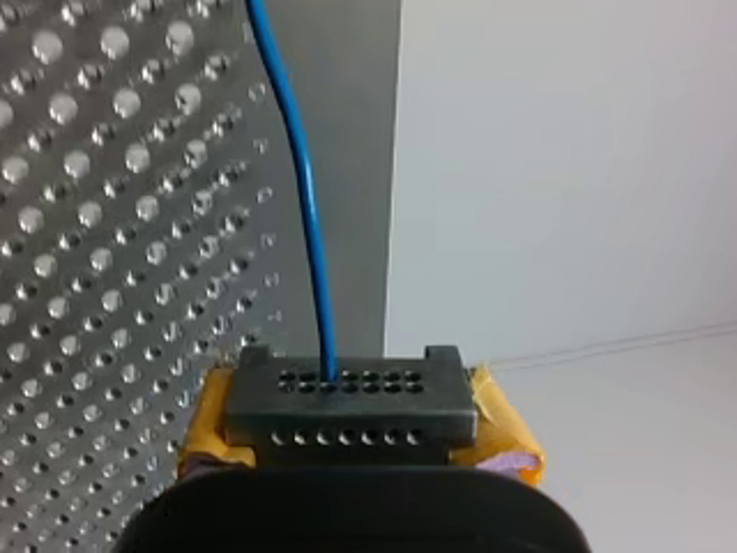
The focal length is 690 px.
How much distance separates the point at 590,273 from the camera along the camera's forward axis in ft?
4.104

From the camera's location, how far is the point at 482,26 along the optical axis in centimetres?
93.5

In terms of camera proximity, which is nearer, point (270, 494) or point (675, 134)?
point (270, 494)

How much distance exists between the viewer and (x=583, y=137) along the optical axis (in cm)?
107.8

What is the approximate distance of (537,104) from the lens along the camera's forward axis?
1024 millimetres

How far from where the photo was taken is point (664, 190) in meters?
1.179

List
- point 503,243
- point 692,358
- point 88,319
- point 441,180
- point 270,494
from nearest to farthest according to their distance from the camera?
1. point 270,494
2. point 88,319
3. point 441,180
4. point 503,243
5. point 692,358

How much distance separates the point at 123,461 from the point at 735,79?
1.085 metres

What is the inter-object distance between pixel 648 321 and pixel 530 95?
1.898 ft

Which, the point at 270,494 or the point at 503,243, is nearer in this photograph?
the point at 270,494

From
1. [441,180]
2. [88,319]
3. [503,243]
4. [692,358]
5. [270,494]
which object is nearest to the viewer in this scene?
[270,494]

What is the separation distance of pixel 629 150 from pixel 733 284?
0.430 meters

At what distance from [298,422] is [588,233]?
1.157 metres

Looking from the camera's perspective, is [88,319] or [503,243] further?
[503,243]

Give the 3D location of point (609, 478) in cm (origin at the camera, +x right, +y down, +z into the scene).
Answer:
(37.4, 31.4, 109.5)

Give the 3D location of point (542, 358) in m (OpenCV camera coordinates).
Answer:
(0.328, 0.155, 1.325)

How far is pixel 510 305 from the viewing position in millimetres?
1253

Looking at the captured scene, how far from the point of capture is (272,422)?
0.109 meters

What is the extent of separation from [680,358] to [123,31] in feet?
4.333

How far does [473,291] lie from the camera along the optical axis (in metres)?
1.213

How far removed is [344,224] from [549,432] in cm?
98.8

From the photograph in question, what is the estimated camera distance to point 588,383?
1.268 metres

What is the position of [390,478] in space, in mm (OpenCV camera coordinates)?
(3, 23, 80)
